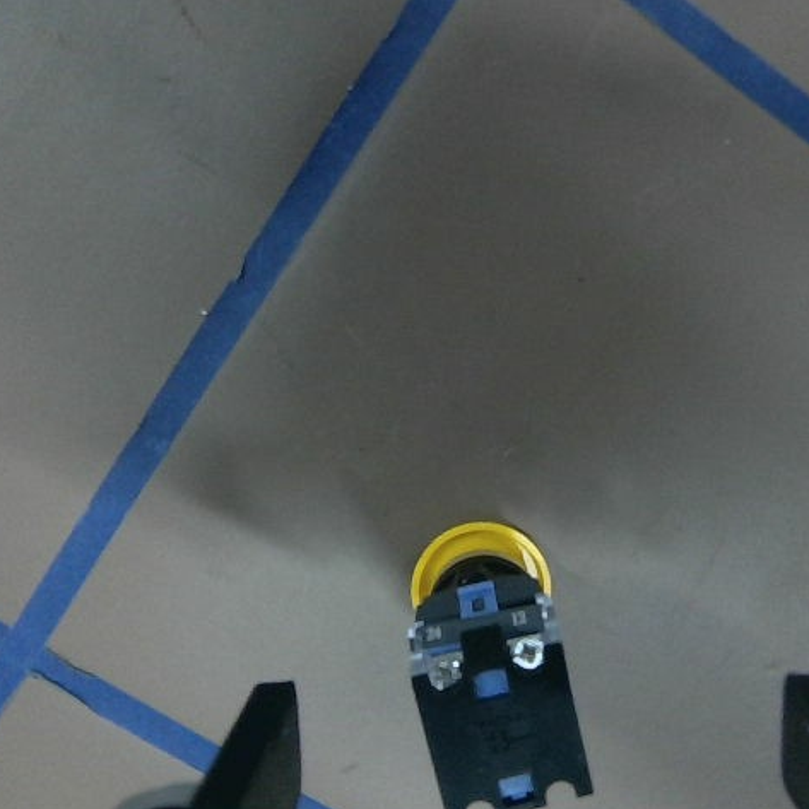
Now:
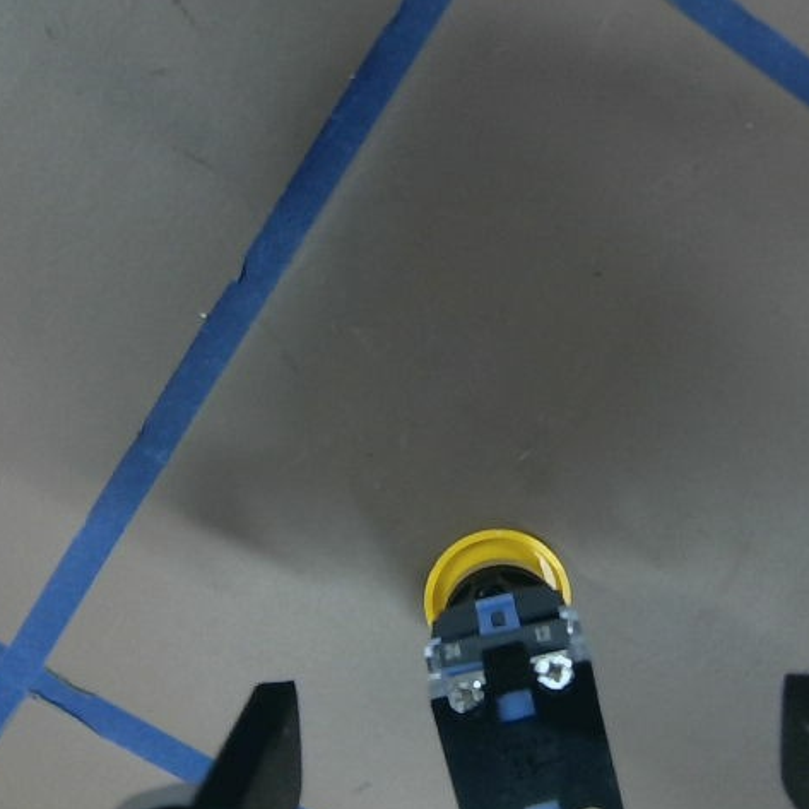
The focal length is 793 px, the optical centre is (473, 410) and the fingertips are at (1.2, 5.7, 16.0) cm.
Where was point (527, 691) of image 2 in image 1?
[503, 670]
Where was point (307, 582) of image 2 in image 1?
[299, 569]
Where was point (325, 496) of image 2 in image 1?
[319, 487]
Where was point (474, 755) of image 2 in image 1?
[452, 729]
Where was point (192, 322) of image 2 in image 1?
[193, 319]
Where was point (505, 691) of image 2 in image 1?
[481, 670]
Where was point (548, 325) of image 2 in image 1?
[534, 328]
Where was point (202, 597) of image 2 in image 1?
[199, 583]
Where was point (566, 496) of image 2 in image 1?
[549, 492]
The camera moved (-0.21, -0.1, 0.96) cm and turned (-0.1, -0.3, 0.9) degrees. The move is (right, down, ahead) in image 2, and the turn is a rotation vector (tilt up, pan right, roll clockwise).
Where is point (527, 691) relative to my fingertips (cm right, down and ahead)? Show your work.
Same point in image 1: (503, 670)
Lens distortion: small
With the camera's turn undone = (503, 670) rotated by (0.1, 0.3, -0.9) degrees = (511, 668)
Shift in y = 668 − 691 = -23 px
Pixels from centre = 668 − 410 = 258 px
Depth = (focal length × move down − pixels from centre × move ahead) / shift = (793 × (-0.1) − 258 × 0.96) / (-23) = (-79.3 − 247.68) / (-23) = -326.98 / (-23) = 14.2 cm
Right of the camera = (x − centre x) × depth / focal length = (527 − 473) × 14.2 / 793 = 1.0 cm
Down from the camera = (y − centre y) × depth / focal length = (691 − 410) × 14.2 / 793 = 5.0 cm
From the fingertips = (right, down, depth) − fingertips = (1.0, 5.0, 14.2) − (1.2, 5.7, 16.0) = (-0.2, -0.7, -1.8) cm
Between the fingers? yes
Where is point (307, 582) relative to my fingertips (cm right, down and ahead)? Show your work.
Same point in image 1: (299, 569)
Lens distortion: small, but the shift is too small to rely on once the turn is undone
Estimated depth ≈ 21.2 cm
Right of the camera = (x − centre x) × depth / focal length = (307 − 473) × 21.2 / 793 = -4.4 cm
Down from the camera = (y − centre y) × depth / focal length = (582 − 410) × 21.2 / 793 = 4.6 cm
From the fingertips = (right, down, depth) − fingertips = (-4.4, 4.6, 21.2) − (1.2, 5.7, 16.0) = (-5.6, -1.1, 5.2) cm
Between the fingers? no
